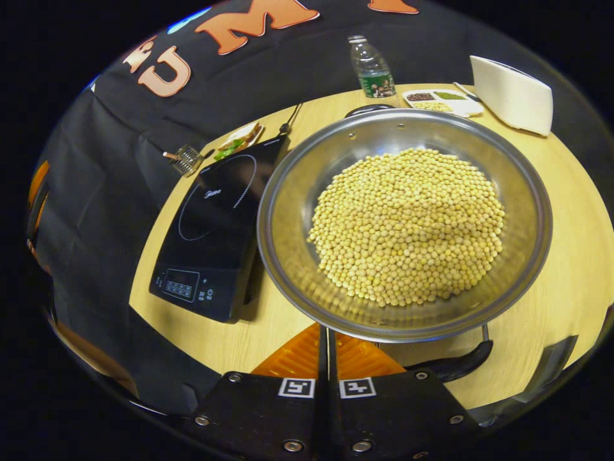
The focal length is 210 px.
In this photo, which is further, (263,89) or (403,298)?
(263,89)

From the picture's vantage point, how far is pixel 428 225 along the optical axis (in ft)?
0.52

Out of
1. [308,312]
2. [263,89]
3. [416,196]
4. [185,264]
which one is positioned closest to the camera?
[308,312]

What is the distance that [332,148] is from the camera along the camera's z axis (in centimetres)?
22.5

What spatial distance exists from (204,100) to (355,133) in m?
0.68

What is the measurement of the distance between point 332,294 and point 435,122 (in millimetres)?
227

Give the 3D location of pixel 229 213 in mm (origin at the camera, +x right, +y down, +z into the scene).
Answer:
(-100, -25, 253)

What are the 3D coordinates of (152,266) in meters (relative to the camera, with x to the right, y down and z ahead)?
(-0.381, 0.095, 0.390)

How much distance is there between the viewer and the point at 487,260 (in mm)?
117

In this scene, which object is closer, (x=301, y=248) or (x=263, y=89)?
(x=301, y=248)

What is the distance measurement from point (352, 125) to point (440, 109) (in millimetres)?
216

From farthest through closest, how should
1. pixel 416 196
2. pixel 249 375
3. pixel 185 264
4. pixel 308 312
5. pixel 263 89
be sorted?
pixel 263 89 → pixel 185 264 → pixel 416 196 → pixel 308 312 → pixel 249 375

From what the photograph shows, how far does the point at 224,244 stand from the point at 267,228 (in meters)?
0.07

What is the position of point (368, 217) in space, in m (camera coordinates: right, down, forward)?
(0.060, -0.015, 0.193)

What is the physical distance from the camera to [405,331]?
0.10 metres

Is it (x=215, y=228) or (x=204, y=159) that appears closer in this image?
(x=215, y=228)

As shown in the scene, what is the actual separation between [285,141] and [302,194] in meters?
0.15

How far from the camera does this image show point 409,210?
6.95 inches

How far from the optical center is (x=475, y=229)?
0.13 m

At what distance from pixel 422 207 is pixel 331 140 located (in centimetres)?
13.3

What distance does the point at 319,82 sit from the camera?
1.652 feet

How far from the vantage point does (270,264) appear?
0.529 feet

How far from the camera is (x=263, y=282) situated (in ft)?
0.77
